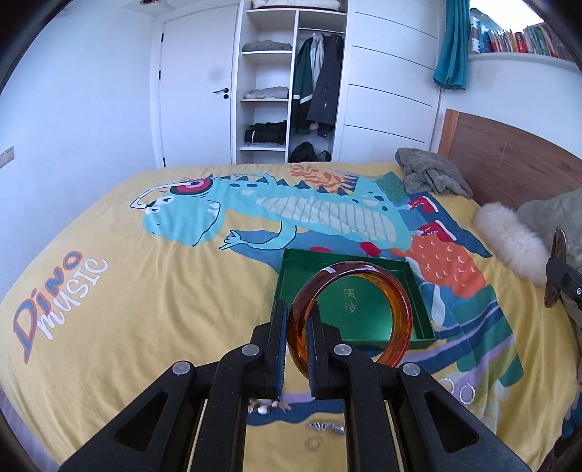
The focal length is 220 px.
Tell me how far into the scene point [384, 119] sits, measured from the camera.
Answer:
127.8 centimetres, roughly.
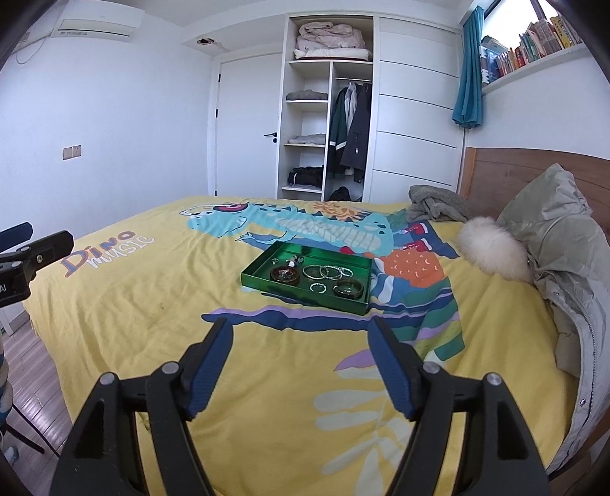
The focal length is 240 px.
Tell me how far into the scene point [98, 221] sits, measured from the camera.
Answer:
135.2 centimetres, roughly.
